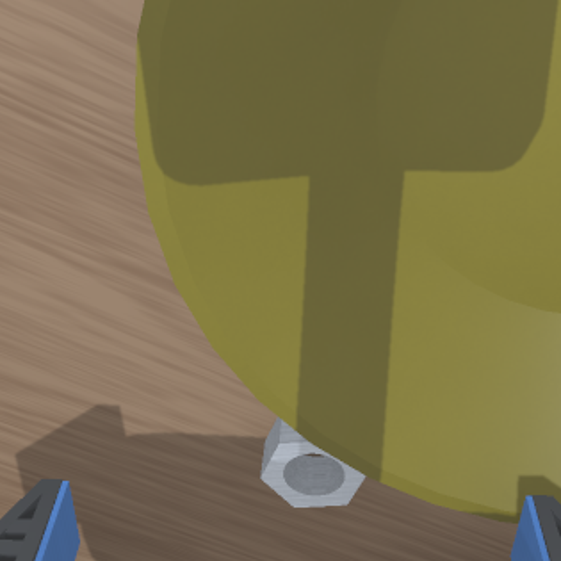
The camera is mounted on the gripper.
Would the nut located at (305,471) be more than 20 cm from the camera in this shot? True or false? False.
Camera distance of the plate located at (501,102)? 11.9 cm.
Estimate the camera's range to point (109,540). 19.8 cm.
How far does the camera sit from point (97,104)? 12.9 cm.
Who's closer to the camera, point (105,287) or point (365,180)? Point (365,180).
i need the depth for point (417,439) 14.0 cm.
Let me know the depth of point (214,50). 10.1 cm.
